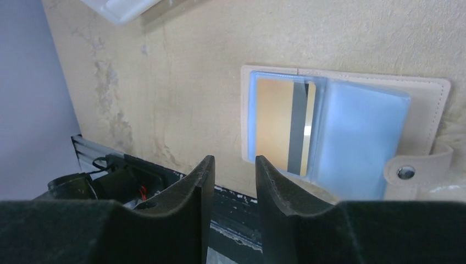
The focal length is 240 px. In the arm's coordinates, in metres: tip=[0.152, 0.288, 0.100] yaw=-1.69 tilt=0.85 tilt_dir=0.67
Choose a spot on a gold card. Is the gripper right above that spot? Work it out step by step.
Gold card: at (275, 121)
Spot straight below the gripper: (299, 126)
Offset right in the image ≈ -0.025 m
Offset up in the image ≈ 0.001 m
Image right, in the arm's axes = (cos(yaw), sin(yaw)) = (cos(-1.69), sin(-1.69)) = (-0.119, -0.993)
Image up, in the arm's axes = (-sin(yaw), cos(yaw)) = (0.993, -0.119)
Move = offset right · image right + offset up · image up = -0.025 · (-0.119, -0.993) + 0.001 · (0.993, -0.119) = (0.004, 0.025) m
Target = tip + move = (0.152, 0.288) + (0.004, 0.025) = (0.156, 0.313) m
Length of the move = √(0.004² + 0.025²) = 0.025 m
Lined up (within 0.02 m)? 0.025 ≥ 0.02, so no
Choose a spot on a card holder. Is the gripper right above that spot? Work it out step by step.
Card holder: at (362, 137)
Spot straight below the gripper: (299, 126)
Offset right in the image ≈ 0.053 m
Offset up in the image ≈ 0.001 m
Image right, in the arm's axes = (cos(yaw), sin(yaw)) = (cos(-1.69), sin(-1.69)) = (-0.119, -0.993)
Image up, in the arm's axes = (-sin(yaw), cos(yaw)) = (0.993, -0.119)
Move = offset right · image right + offset up · image up = 0.053 · (-0.119, -0.993) + 0.001 · (0.993, -0.119) = (-0.005, -0.053) m
Target = tip + move = (0.152, 0.288) + (-0.005, -0.053) = (0.147, 0.235) m
Length of the move = √((-0.005)² + (-0.053)²) = 0.053 m
Lined up (within 0.02 m)? 0.053 ≥ 0.02, so no
